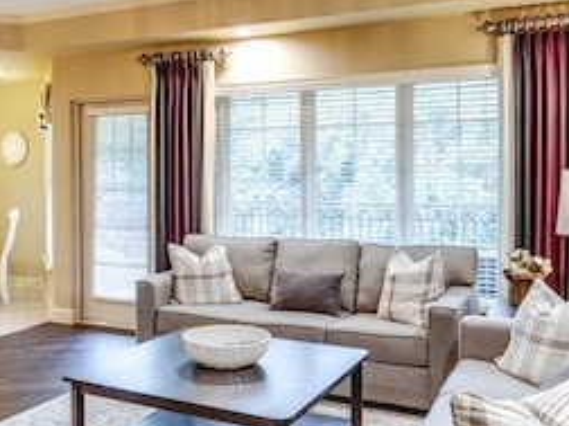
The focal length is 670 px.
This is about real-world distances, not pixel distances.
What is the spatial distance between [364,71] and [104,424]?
302cm

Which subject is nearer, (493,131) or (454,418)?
(454,418)

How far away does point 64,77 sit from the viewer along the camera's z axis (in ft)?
19.7

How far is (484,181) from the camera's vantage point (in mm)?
4821

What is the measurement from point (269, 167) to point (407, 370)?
210 cm

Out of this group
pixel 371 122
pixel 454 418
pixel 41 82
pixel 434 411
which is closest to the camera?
pixel 454 418

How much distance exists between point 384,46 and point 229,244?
1.86 metres

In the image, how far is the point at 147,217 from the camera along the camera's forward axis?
19.4ft

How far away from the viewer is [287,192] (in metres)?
5.40

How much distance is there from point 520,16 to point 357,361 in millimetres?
2600

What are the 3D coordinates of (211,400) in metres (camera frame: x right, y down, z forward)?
(-0.31, 0.75, 2.74)

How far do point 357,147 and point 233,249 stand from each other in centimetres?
121

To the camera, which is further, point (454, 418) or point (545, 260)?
point (545, 260)

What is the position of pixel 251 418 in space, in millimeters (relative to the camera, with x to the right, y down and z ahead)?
(-136, 769, 2586)

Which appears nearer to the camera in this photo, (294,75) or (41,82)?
(294,75)

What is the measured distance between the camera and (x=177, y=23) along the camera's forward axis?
5121mm

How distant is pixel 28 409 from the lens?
12.9ft

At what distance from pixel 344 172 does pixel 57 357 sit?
2609mm

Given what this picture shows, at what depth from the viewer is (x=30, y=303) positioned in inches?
279

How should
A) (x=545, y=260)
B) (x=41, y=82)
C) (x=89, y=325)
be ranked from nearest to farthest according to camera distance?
1. (x=545, y=260)
2. (x=89, y=325)
3. (x=41, y=82)

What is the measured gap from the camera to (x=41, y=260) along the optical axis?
27.5 ft

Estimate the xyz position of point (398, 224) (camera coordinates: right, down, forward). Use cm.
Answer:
(82, 7, 508)

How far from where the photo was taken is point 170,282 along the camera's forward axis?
483 cm
